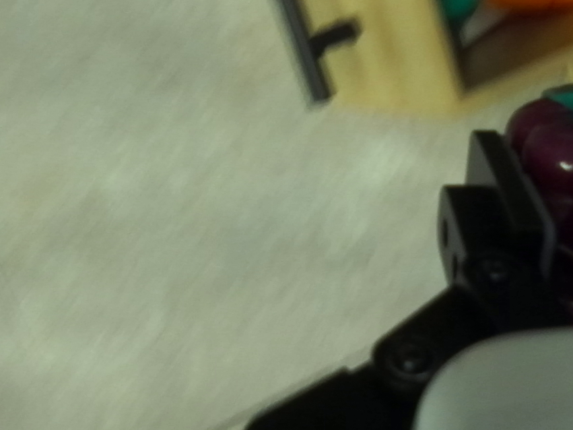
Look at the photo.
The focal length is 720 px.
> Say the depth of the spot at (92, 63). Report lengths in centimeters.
Looks like 36.5 cm.
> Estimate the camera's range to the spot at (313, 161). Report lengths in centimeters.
The camera is 40.9 cm from the spot at (313, 161).
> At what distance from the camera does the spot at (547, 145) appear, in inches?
Approximately 5.3 in.
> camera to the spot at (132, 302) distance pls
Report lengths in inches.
I'd say 15.4 in.
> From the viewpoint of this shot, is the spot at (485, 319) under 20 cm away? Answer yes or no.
Yes.
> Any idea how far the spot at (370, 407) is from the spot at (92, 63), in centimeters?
30.3 cm
